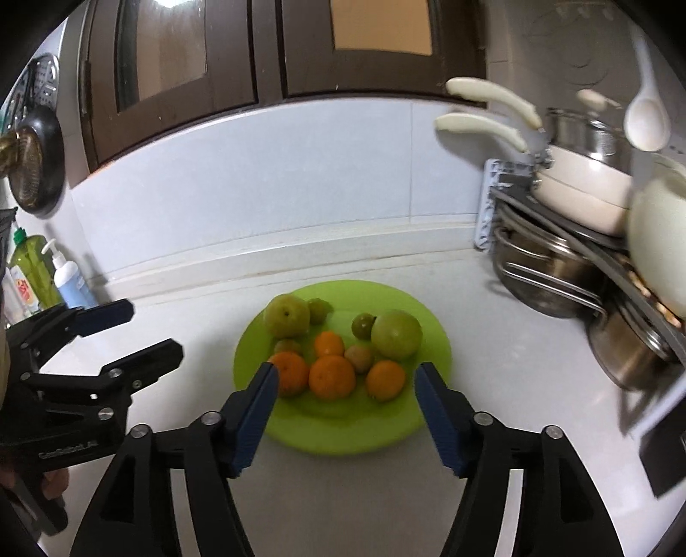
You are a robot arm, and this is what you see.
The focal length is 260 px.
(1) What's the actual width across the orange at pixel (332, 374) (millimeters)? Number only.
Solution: 40
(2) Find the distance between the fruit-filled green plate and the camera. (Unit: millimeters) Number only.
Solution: 204
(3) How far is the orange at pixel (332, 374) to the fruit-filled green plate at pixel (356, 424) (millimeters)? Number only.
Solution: 48
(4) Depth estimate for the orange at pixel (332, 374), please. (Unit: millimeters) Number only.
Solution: 216
